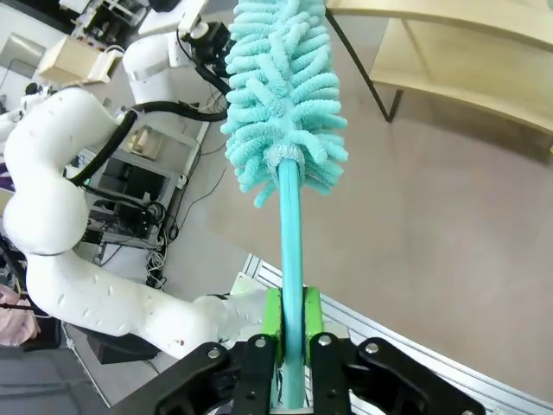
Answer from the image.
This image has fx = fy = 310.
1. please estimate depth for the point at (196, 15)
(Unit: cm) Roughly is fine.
48 cm
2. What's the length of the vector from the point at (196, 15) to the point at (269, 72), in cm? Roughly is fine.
46 cm
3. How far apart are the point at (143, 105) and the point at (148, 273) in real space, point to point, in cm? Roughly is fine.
190 cm
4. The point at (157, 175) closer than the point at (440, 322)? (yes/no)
no
